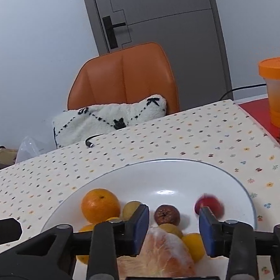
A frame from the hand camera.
What's the distance from my viewpoint to the plate at (166, 172)? Measure in centimeters. Reply in plain English.
Approximately 26.9cm.
What's the distance from my viewpoint to the spot at pixel (23, 227)? Measure in centimeters. Reply in plain English.
Approximately 30.5cm.
What's the distance from my viewpoint to the spot at pixel (184, 229)? Measure in centimeters. Reply in plain English.
Approximately 21.4cm.
What's the distance from my viewpoint to the spot at pixel (99, 36)? Measure in centimeters. Reply in plain English.
Approximately 154.3cm.
What's the distance from my viewpoint to the spot at pixel (59, 172)? Measure in centimeters. Reply in plain English.
Approximately 42.8cm.
What's the distance from my viewpoint to the spot at pixel (25, 187)? Measure in centimeters. Reply in plain English.
Approximately 42.0cm.
